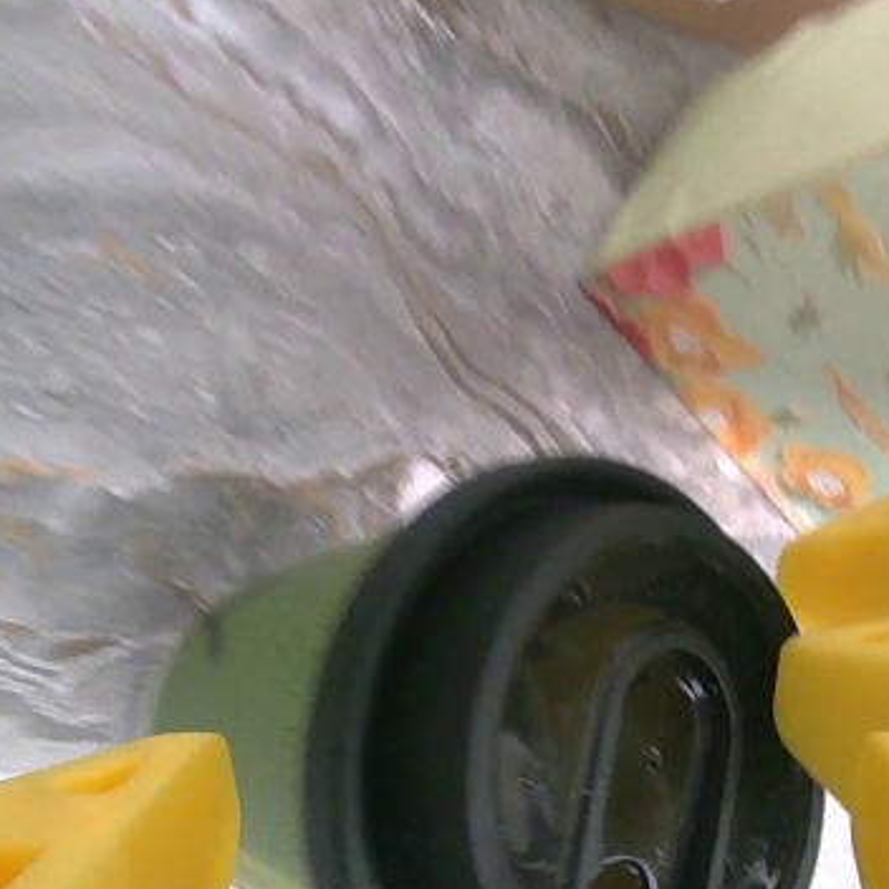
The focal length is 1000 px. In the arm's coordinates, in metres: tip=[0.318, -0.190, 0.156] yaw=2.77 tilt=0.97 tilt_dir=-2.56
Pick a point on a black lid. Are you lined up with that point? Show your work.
Black lid: at (564, 819)
Going straight down, the gripper lands at: (372, 773)
Error right in the picture: about 0.023 m
Error up in the picture: about -0.006 m
Picture right, in the arm's axes = (cos(yaw), sin(yaw)) = (cos(2.77), sin(2.77)) = (-0.932, 0.363)
Picture up, in the arm's axes = (-sin(yaw), cos(yaw)) = (-0.363, -0.932)
Move = error right * picture right + error up * picture up = 0.023 * (-0.932, 0.363) + (-0.006) * (-0.363, -0.932) = (-0.019, 0.014) m
Goal = tip + move = (0.318, -0.190) + (-0.019, 0.014) = (0.299, -0.176) m
Distance to move = sqrt((-0.019)^2 + 0.014^2) = 0.024 m
Lined up (within 0.02 m)? 0.024 >= 0.02, so no
